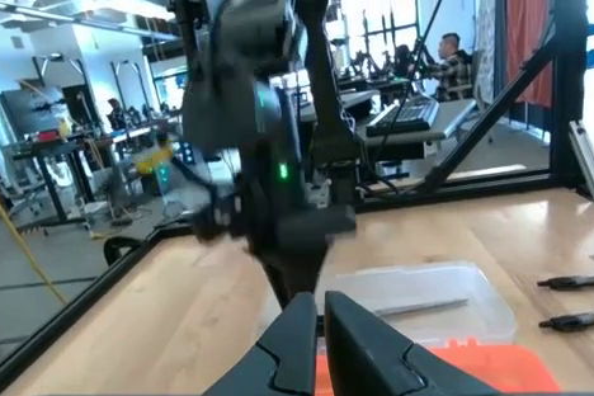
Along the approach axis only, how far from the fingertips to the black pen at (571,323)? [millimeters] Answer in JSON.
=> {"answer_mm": 213}
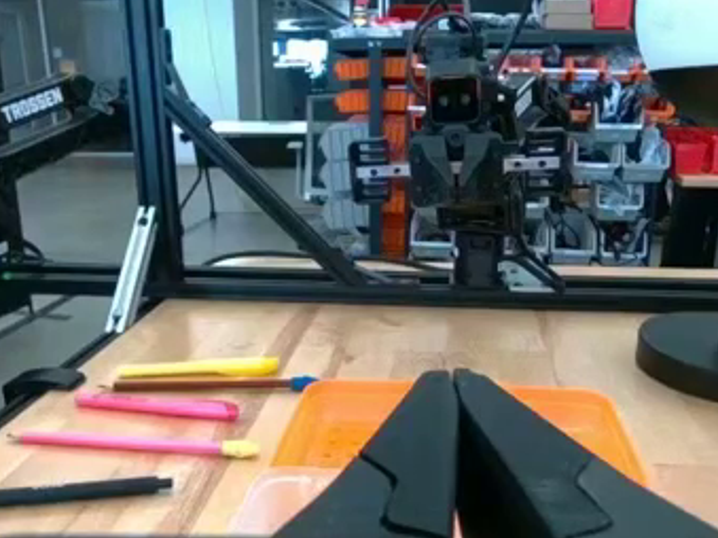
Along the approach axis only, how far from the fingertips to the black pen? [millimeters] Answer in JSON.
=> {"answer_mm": 253}
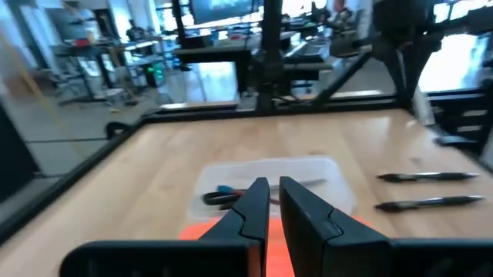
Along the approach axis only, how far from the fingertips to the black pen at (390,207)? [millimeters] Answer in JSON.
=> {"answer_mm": 194}
